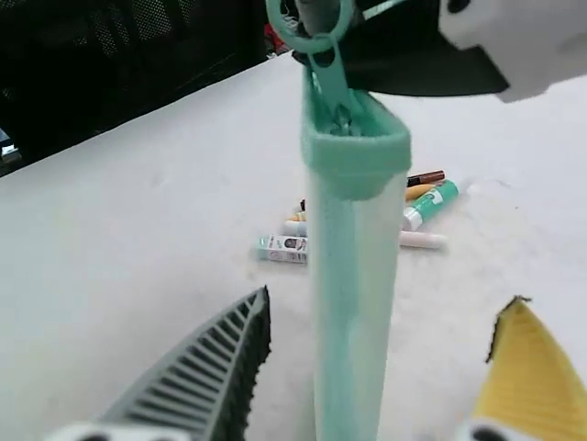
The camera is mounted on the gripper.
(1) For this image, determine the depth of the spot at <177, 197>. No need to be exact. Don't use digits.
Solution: Four hundred thirty-five millimetres
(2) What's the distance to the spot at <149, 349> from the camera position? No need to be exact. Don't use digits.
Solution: Three hundred twenty-five millimetres
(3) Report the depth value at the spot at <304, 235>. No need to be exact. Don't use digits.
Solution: Three hundred seventy-five millimetres
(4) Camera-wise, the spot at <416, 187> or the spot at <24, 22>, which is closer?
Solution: The spot at <416, 187>
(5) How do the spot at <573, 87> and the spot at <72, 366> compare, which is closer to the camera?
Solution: The spot at <72, 366>
